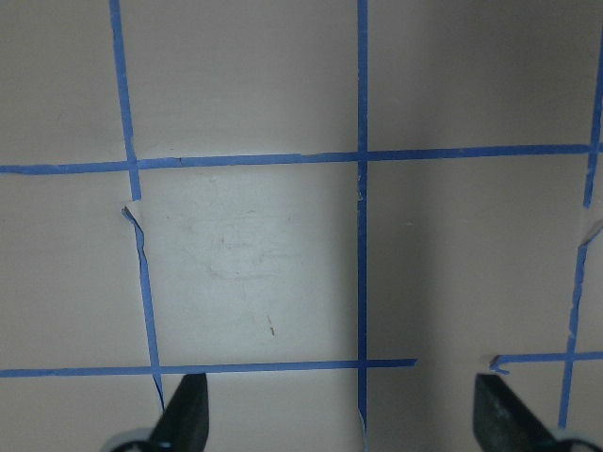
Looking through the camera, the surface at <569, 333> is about 50.1 centimetres away.
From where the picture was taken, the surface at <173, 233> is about 47.6 centimetres away.
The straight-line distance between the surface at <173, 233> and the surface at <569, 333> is 46.3 centimetres.
